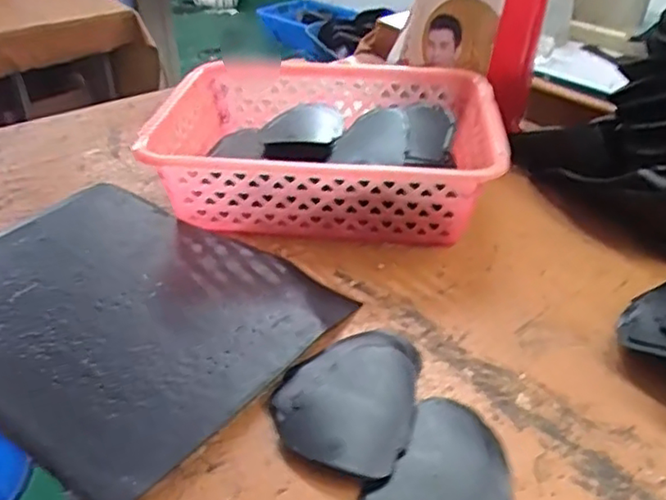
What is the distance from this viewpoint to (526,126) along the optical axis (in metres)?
1.11

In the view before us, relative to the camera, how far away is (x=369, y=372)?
571 mm

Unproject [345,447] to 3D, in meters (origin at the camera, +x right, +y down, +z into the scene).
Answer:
(0.010, 0.158, 0.509)

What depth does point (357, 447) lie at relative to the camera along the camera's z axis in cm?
51.0

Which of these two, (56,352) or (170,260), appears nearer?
(56,352)

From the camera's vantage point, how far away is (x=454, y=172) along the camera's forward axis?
0.68 metres

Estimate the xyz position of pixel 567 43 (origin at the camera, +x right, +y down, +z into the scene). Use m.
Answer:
(0.437, -0.386, 1.184)

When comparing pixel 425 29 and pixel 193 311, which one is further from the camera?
pixel 425 29

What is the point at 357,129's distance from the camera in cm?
78.6

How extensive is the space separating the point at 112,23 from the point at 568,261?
4.359 feet

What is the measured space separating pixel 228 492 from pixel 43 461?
0.14 metres

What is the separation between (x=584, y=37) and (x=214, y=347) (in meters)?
0.99

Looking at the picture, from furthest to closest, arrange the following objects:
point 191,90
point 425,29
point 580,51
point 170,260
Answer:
point 580,51 → point 425,29 → point 191,90 → point 170,260

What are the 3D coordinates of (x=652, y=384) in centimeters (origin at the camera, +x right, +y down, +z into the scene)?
(29.0, 12.2, 57.5)

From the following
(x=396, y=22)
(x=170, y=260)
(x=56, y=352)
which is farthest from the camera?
(x=396, y=22)

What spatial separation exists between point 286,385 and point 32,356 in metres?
0.24

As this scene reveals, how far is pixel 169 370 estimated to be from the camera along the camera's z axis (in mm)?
566

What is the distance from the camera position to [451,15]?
3.113 feet

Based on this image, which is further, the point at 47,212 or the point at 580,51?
the point at 580,51

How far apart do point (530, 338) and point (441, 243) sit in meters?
0.17

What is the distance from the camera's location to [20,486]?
1195 mm

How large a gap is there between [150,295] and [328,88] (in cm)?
48.3

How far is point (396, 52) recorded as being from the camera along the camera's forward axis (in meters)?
1.09
